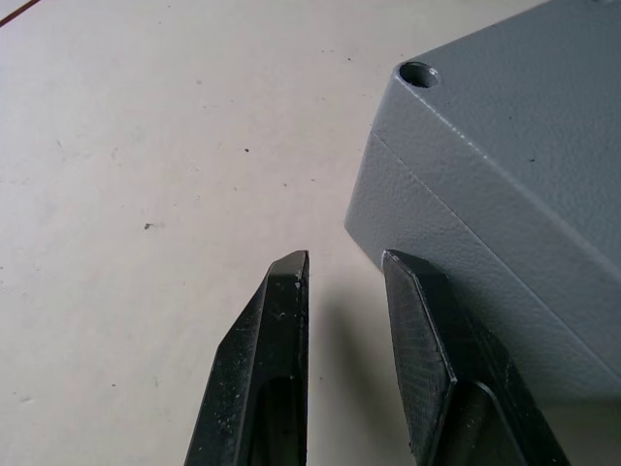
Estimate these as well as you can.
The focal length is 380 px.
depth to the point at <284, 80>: 15.6 centimeters
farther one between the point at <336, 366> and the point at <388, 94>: the point at <336, 366>
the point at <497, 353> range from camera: 6.2 centimeters
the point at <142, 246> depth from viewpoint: 11.5 centimeters
